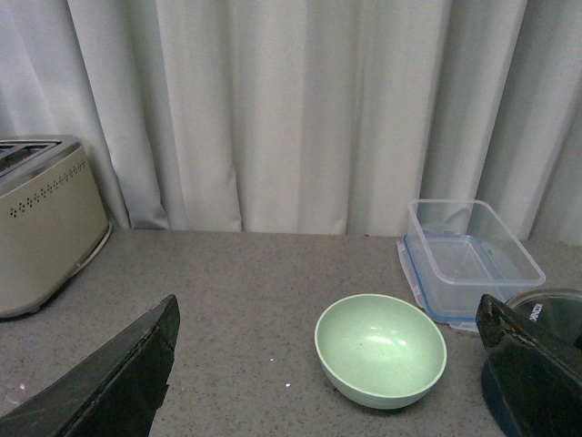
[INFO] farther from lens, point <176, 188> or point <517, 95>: Point <176, 188>
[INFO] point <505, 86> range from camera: 544 mm
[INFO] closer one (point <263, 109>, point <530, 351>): Point <530, 351>
